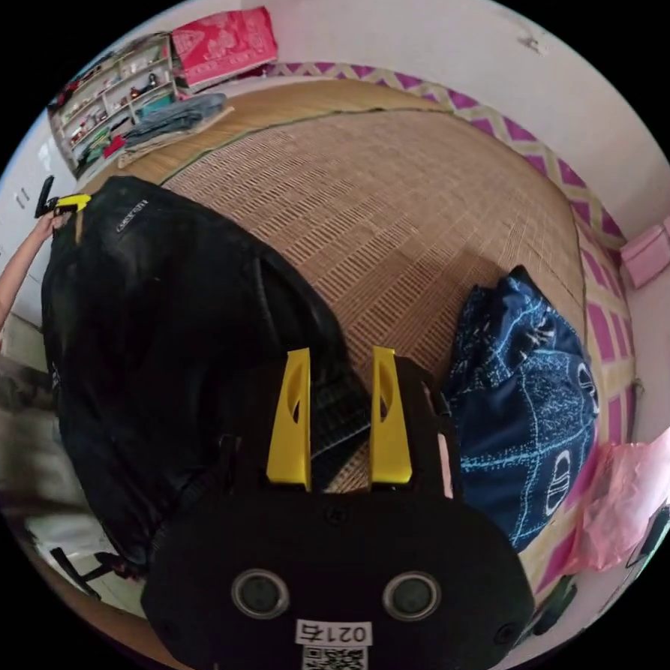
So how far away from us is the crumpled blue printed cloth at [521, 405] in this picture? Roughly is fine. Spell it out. Seven inches
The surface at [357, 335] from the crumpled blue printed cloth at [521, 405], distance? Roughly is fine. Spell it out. Eight inches
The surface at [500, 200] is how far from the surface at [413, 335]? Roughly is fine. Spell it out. Twenty-three inches
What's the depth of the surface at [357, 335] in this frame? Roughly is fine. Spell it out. Ten inches
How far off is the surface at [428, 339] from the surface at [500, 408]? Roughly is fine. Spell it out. Five inches
